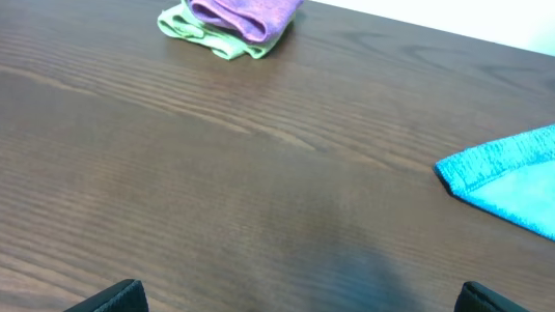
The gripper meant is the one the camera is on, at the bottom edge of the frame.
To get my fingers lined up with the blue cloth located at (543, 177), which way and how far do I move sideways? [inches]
Right by 9.0 in.
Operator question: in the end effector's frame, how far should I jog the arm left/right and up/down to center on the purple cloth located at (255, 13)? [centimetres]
Left by 4.7 cm and up by 7.4 cm.
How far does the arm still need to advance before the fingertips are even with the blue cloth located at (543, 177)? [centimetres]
21.1 cm.
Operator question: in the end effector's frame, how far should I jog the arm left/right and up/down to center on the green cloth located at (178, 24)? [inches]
Left by 5.5 in and up by 2.5 in.
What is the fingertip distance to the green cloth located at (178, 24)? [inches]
15.6 in.
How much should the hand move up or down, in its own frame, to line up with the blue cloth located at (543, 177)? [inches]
Down by 2.5 in.
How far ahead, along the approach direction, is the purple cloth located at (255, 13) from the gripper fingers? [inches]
13.6 in.
